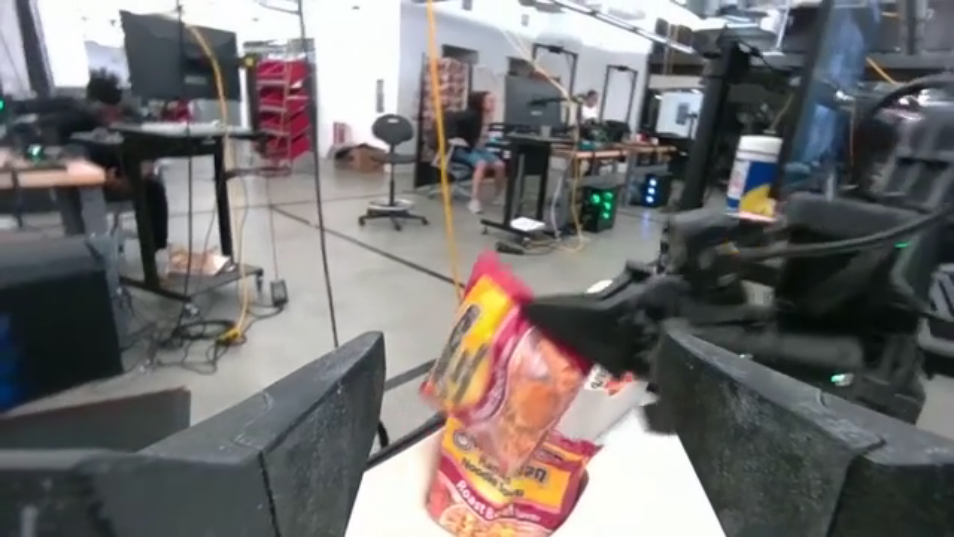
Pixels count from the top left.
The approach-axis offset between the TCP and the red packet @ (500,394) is 19.7 cm.
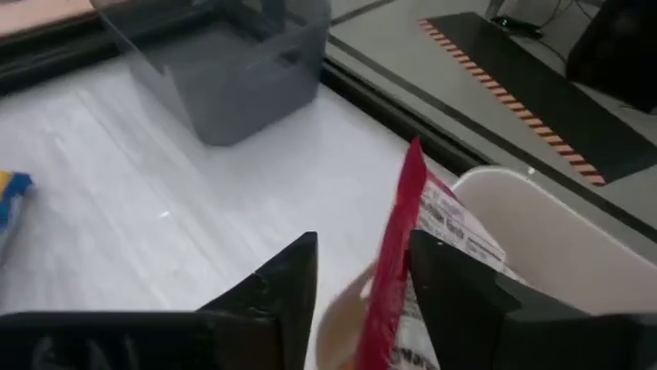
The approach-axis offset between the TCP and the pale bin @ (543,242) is 6.2 cm.
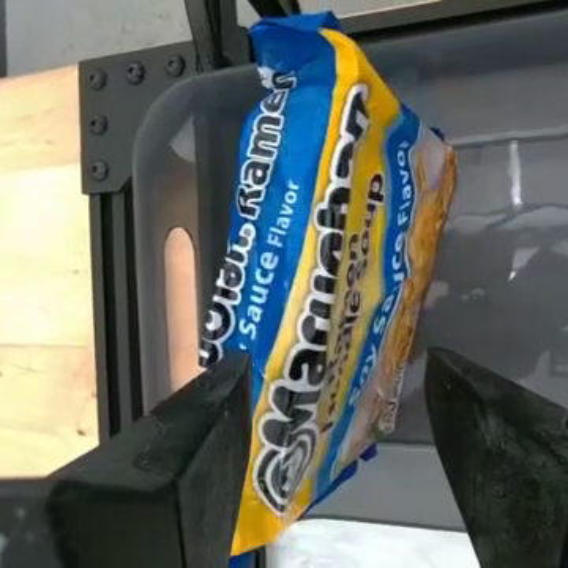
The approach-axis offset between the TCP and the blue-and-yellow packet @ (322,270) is 1.4 cm.
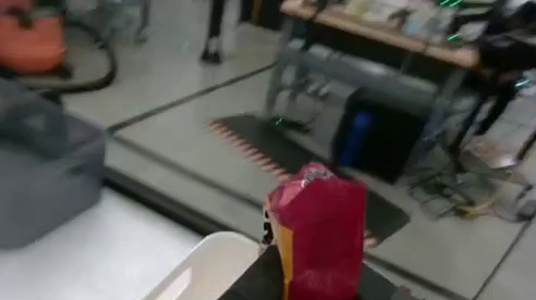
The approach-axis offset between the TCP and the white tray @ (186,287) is 13.4 cm.
